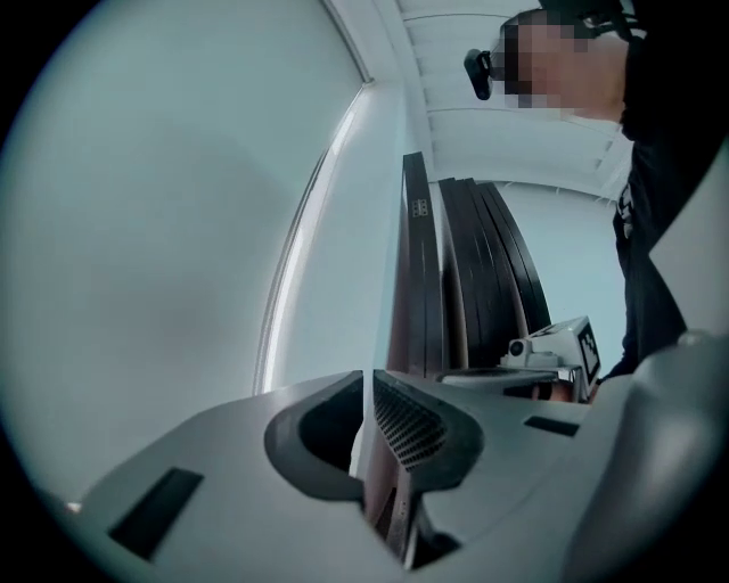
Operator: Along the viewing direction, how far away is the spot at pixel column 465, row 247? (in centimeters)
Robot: 41.0
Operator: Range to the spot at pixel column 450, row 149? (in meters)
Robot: 1.138
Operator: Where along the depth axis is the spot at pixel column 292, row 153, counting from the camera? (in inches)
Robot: 14.6
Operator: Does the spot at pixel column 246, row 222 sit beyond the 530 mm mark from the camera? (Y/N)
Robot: N
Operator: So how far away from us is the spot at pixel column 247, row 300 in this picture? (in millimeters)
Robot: 322
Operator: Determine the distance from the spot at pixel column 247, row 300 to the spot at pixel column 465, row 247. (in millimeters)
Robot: 537
